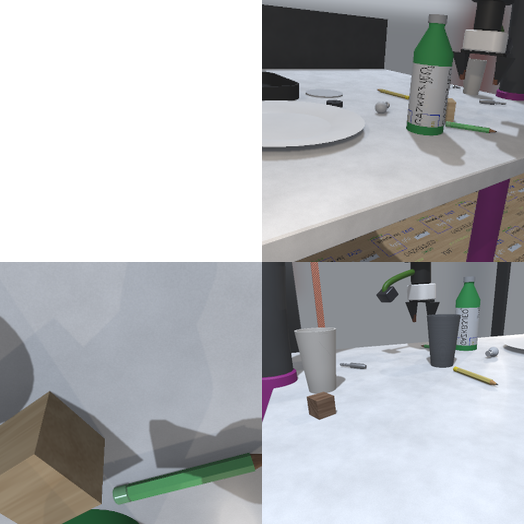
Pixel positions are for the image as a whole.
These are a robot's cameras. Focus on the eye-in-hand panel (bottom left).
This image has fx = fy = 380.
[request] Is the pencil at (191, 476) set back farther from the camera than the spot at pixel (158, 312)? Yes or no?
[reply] Yes
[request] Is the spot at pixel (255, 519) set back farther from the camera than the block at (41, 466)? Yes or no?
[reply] Yes
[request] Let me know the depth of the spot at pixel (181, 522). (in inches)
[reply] The camera is 9.6 in from the spot at pixel (181, 522).
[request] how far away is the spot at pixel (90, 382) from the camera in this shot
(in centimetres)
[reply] It's 17.5 cm away.
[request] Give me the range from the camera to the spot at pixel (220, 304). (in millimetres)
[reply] The depth is 153 mm.
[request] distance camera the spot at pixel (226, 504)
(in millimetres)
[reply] Around 234 mm.
